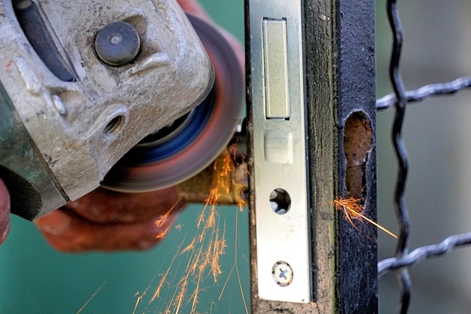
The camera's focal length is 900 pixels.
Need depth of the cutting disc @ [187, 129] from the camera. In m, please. Close to 0.452 metres.
